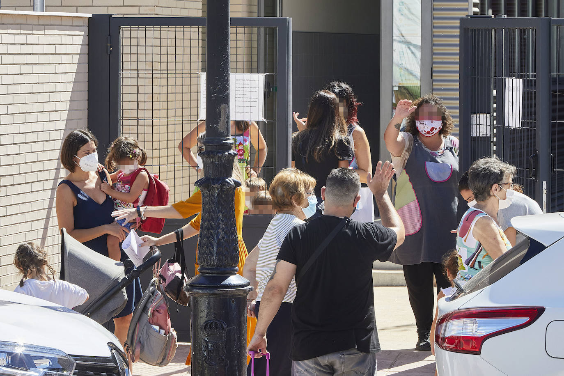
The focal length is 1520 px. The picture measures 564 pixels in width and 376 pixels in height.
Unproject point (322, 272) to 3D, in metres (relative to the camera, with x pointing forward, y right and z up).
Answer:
(7.81, 0.21, -0.43)

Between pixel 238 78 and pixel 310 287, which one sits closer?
pixel 310 287

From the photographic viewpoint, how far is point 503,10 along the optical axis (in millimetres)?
22484

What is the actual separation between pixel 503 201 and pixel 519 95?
253 centimetres

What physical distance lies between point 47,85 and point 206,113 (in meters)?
4.84

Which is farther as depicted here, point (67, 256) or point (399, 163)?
point (399, 163)

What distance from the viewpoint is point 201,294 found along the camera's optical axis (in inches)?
321

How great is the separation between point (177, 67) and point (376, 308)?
3.37 m

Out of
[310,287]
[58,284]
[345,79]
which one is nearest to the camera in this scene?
[310,287]

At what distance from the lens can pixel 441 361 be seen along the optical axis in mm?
7035

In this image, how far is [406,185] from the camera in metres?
12.6

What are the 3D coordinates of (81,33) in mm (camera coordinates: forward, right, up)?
(13367, -1767, 1363)

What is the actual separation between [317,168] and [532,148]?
72.3 inches

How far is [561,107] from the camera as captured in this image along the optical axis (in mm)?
12836

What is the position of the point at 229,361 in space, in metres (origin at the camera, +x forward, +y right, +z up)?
(8.17, -0.28, -0.93)

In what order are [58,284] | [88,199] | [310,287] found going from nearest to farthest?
1. [310,287]
2. [58,284]
3. [88,199]

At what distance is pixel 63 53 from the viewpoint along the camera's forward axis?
13.1 m

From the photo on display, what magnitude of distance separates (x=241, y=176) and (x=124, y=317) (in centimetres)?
167

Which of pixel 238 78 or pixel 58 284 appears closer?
pixel 58 284

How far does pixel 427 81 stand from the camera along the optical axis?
1800 centimetres

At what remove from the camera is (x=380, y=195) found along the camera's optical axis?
28.8 feet

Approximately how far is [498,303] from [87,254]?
362cm

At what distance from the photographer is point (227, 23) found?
837 centimetres
